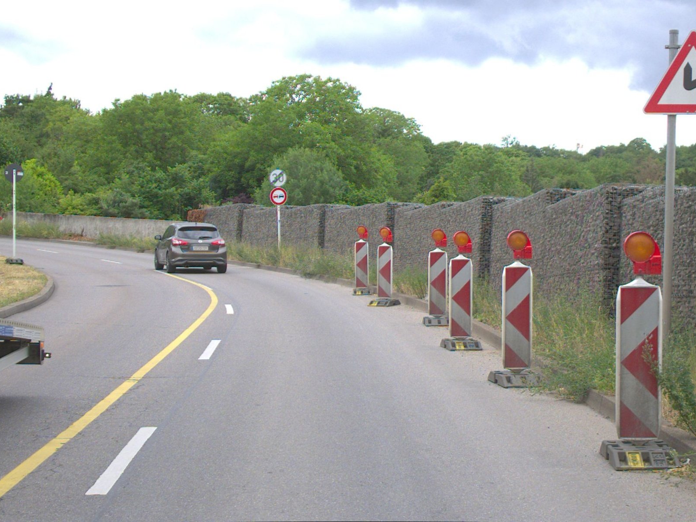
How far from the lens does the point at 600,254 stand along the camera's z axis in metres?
19.0

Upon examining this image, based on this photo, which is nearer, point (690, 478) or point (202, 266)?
point (690, 478)

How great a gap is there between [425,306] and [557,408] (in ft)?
51.3

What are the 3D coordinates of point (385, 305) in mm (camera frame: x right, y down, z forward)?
(737, 860, 29175)

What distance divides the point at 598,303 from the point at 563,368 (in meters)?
2.37

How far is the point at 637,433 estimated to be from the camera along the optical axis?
32.8ft

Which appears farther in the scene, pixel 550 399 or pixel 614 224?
pixel 614 224

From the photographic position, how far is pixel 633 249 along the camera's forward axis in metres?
18.1

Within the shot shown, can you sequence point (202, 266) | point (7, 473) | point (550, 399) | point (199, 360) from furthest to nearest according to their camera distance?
1. point (202, 266)
2. point (199, 360)
3. point (550, 399)
4. point (7, 473)

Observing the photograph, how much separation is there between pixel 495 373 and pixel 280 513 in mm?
8603

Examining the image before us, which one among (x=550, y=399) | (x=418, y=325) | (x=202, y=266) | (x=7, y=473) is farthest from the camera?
(x=202, y=266)

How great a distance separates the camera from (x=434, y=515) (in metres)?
8.25

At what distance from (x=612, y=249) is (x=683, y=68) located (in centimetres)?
567

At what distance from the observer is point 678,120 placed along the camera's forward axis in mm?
12896

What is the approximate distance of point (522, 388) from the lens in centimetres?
1470

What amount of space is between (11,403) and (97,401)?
1.61m

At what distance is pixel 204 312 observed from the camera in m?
26.9

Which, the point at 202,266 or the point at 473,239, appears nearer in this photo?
the point at 473,239

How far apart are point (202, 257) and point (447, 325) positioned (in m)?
20.8

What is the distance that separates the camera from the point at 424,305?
1151 inches

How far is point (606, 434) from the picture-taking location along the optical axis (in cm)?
1158

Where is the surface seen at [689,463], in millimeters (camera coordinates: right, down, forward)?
(2025, 1197, 8850)

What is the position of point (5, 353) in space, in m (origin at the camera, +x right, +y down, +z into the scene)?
(-2.71, 0.73, 11.82)
